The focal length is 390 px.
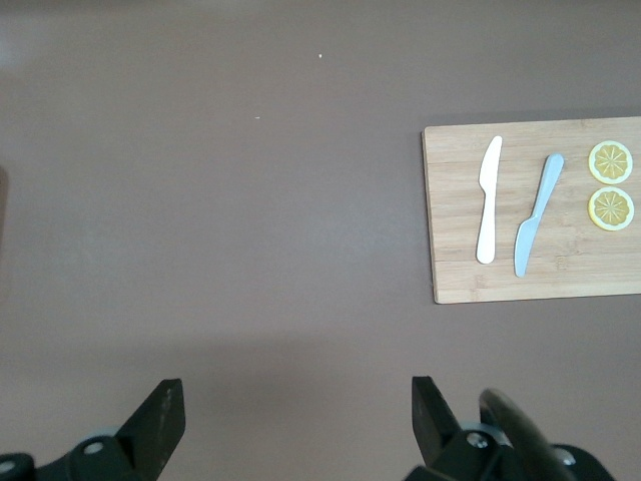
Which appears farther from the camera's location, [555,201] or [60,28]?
[60,28]

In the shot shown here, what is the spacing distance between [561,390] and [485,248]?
0.686ft

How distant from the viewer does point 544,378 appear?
50.0 centimetres

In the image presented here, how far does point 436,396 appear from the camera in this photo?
0.13 metres

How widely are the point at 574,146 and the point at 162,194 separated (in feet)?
1.86

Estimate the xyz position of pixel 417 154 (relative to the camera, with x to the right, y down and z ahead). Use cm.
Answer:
(12.9, -12.0, 53.2)

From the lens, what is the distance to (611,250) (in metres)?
0.51

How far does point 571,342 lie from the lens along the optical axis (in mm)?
504

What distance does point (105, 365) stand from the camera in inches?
20.09

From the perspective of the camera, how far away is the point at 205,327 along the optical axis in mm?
513

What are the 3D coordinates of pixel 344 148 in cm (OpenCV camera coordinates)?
(2.9, -12.8, 53.4)

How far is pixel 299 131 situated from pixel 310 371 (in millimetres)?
324

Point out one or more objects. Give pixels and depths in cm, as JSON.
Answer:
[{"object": "wooden cutting board", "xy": [450, 221], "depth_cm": 51.1}]

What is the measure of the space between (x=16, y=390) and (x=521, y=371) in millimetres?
665

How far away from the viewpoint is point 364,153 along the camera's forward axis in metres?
0.53

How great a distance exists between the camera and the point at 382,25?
0.55m

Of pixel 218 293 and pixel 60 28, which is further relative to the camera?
pixel 60 28
